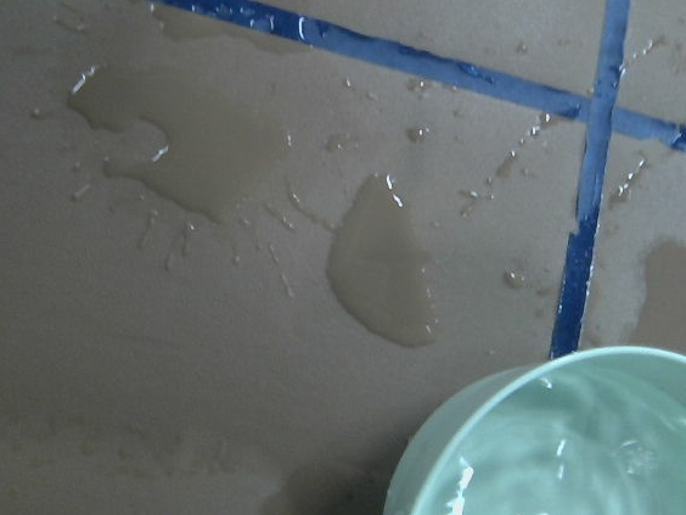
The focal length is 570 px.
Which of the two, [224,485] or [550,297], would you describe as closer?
[224,485]

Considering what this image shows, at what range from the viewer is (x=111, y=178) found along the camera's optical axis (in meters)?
0.180

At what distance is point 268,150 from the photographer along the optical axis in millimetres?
189

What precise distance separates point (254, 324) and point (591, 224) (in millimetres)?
126

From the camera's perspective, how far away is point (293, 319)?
7.33 inches

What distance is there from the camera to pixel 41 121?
178 millimetres

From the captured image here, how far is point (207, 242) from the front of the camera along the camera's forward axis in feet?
0.603

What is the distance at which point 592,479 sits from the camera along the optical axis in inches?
7.46

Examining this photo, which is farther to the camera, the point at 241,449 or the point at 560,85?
the point at 560,85

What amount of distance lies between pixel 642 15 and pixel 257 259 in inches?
6.86

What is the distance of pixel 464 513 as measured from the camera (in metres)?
0.183

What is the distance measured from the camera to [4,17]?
0.587 feet

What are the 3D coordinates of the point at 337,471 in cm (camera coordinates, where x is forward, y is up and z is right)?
(18.5, -7.0, -0.2)

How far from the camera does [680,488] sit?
0.606 feet

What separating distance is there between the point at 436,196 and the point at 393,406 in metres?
0.073

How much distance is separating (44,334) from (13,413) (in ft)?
0.082

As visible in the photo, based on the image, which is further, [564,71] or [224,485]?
[564,71]

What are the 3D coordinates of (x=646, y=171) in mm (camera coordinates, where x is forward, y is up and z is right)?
(212, 32, 114)

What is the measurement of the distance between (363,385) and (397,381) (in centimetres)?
1.2

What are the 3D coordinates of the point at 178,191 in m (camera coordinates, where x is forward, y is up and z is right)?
(0.183, 0.021, -0.053)

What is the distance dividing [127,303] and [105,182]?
3.9 cm
